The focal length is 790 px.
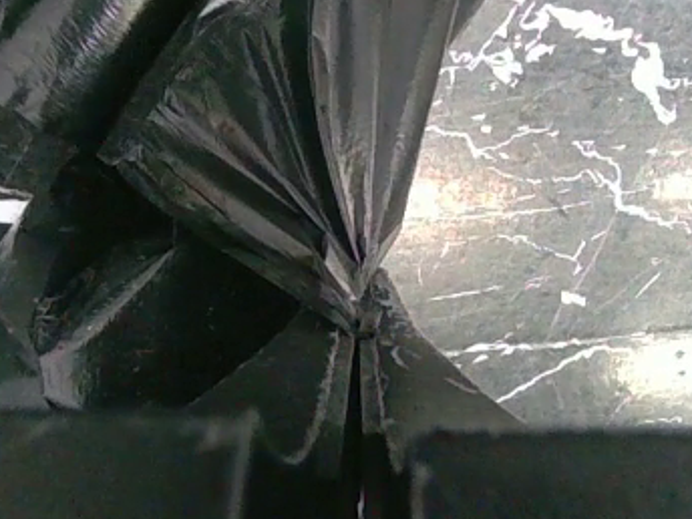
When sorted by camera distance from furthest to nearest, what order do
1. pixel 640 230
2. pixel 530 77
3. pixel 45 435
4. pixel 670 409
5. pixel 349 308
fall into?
pixel 670 409 → pixel 640 230 → pixel 530 77 → pixel 349 308 → pixel 45 435

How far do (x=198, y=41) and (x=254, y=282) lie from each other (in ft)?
0.13

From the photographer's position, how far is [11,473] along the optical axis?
3.5 centimetres

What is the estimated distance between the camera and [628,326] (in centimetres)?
22.6

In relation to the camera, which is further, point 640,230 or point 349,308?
point 640,230

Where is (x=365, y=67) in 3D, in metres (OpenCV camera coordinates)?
(0.003, -0.031, 0.124)

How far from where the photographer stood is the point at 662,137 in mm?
203

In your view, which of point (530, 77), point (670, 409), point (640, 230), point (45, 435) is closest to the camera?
point (45, 435)

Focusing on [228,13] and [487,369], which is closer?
[228,13]

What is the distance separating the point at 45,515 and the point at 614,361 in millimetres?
215

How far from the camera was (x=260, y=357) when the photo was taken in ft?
0.32

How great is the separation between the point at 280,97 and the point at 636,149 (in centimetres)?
12.0

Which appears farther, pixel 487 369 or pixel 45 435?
pixel 487 369

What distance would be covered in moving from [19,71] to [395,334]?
78mm

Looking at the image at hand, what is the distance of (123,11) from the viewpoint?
127mm

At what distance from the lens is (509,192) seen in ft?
0.65

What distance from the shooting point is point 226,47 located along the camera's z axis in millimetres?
120

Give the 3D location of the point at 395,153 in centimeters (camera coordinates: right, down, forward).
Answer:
(0.8, -1.8, 13.0)

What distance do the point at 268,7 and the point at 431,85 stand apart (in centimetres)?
3.3

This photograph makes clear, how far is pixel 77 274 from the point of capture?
12.5cm

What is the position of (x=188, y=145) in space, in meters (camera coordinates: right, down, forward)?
(-0.024, -0.017, 0.119)

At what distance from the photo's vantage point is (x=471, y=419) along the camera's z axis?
8.1 centimetres
